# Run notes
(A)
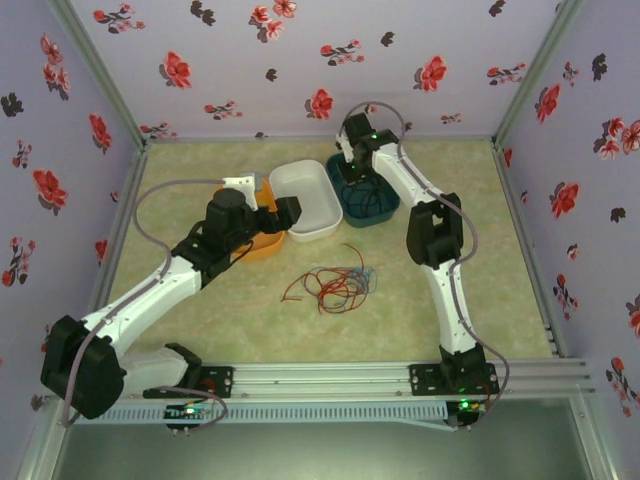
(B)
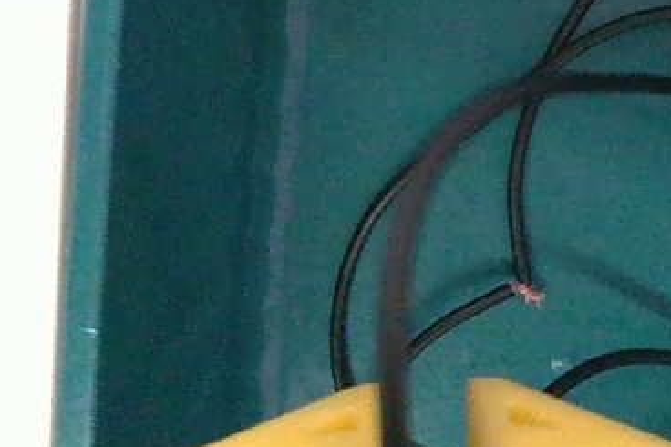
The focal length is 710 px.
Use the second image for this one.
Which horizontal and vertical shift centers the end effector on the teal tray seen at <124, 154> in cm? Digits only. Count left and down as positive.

(4.5, -2.7)

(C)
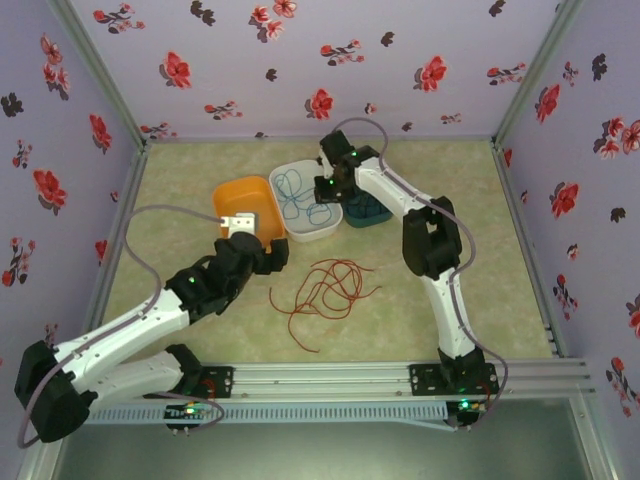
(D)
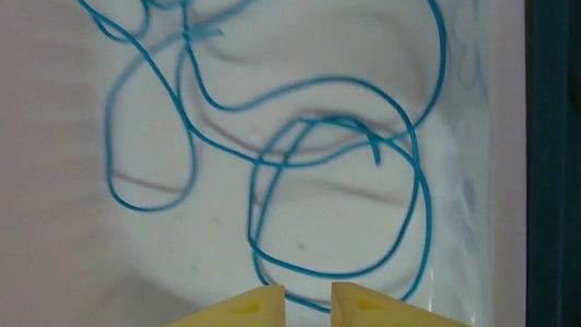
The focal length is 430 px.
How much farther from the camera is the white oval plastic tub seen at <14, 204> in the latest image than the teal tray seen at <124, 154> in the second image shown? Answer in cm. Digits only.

4.4

